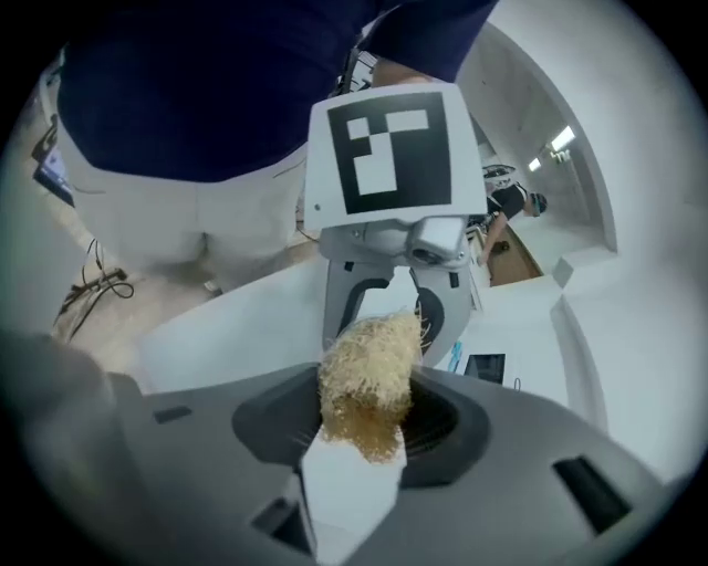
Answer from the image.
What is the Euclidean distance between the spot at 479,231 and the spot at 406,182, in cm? approx 276 centimetres
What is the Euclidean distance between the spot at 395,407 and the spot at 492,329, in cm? approx 174 centimetres
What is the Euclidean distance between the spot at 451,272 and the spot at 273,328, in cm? approx 27 centimetres
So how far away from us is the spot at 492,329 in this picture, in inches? Depth: 49 inches.
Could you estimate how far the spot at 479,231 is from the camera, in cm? Depth: 210 centimetres.
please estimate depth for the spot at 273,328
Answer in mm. 252 millimetres from the camera.
